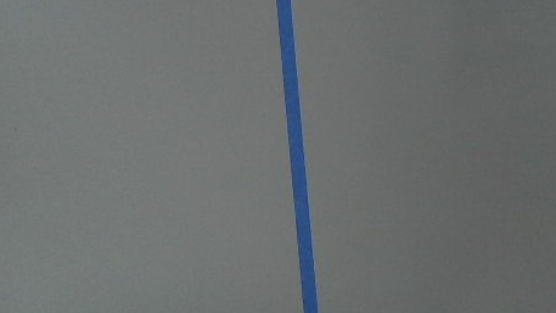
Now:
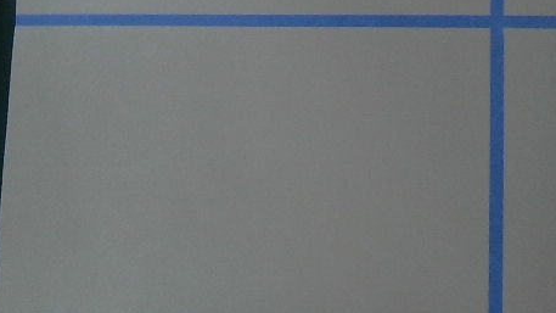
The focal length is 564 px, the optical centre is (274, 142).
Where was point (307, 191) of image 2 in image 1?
[97, 155]
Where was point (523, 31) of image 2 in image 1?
out of view
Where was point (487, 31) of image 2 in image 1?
out of view
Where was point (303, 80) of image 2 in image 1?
[76, 32]
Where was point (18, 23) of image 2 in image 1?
out of view
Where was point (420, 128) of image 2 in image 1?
[211, 71]
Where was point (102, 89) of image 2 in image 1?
out of view
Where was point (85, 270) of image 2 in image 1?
out of view
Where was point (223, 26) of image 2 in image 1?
out of view
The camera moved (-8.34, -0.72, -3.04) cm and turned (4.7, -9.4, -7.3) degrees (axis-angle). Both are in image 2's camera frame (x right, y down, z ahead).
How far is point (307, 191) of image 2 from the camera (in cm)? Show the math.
Match in image 1: (97, 155)
Lens distortion: small
With the camera's turn undone = (97, 155) rotated by (-4.7, 9.4, 7.3) degrees = (191, 184)
Shift in x = 191 - 307 = -116 px
Pixels from centre = 191 - 274 = -83 px
Depth = (focal length * move right - pixels from centre * move ahead) / shift = (564 * (-8.34) - (-83) * (-3.04)) / (-116) = (-4703.76 - 252.32) / (-116) = -4956.08 / (-116) = 42.7 cm
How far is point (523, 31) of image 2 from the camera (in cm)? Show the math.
Match in image 1: out of view, so can't triangulate
Estimated depth ~ 41.8 cm
